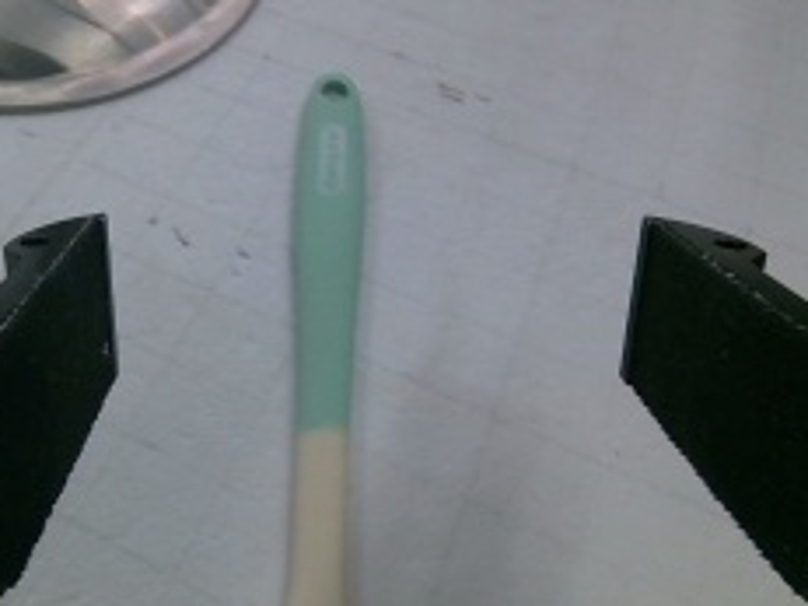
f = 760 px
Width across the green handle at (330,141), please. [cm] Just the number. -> 1.7
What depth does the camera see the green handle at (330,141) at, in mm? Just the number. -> 212
